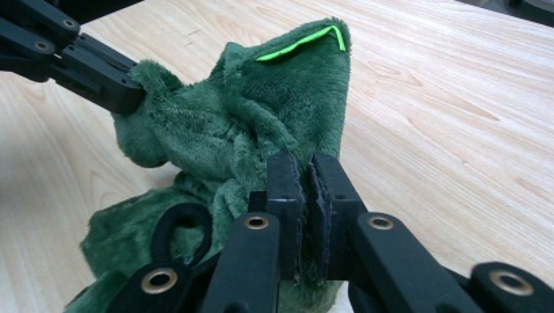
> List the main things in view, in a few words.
Green plush cloth, black grippers, wood-grain table
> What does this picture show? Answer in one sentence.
Black robotic grippers are handling a dark green plush cloth above a light wood-grain table.
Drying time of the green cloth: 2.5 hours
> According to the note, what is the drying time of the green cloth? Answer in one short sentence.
The green cloth's drying time is 2.5 hours.
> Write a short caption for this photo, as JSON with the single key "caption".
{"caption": "Robot grippers handling a green plush cloth over a wooden table"}
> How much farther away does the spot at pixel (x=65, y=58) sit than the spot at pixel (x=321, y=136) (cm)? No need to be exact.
3 centimeters
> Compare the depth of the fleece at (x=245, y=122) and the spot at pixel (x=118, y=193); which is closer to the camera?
the fleece at (x=245, y=122)
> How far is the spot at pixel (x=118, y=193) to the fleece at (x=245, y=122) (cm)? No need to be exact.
15 centimeters
